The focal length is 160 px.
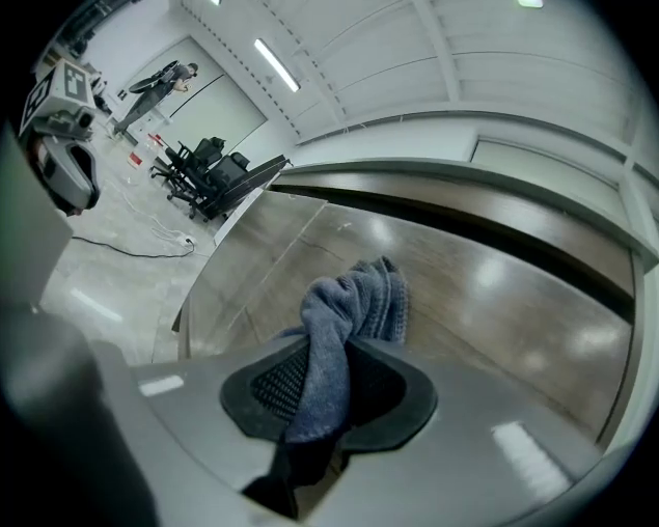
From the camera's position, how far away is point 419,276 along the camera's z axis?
4.08 inches

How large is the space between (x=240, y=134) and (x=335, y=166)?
4.016 metres

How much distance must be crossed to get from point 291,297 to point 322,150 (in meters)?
2.695

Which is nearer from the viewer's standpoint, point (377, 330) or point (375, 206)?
point (377, 330)

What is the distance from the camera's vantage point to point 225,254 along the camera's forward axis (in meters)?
0.378

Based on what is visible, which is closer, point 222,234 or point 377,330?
point 377,330

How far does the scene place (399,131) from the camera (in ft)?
4.383

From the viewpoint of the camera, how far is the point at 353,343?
0.274 feet

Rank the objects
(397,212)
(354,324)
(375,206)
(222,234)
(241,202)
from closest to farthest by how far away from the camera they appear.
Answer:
(354,324) < (397,212) < (375,206) < (222,234) < (241,202)

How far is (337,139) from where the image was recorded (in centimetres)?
211.0

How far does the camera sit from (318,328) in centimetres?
9.1

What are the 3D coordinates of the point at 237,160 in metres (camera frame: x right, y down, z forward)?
(-1.376, -1.520, 1.868)

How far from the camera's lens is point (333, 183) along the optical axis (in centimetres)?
24.7

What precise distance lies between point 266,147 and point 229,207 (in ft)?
6.035

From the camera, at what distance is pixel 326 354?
3.31 inches

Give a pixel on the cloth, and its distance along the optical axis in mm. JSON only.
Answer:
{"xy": [355, 310], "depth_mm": 95}

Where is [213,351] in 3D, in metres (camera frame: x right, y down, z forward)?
(-0.190, 0.143, 0.202)

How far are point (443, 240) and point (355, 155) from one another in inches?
72.17
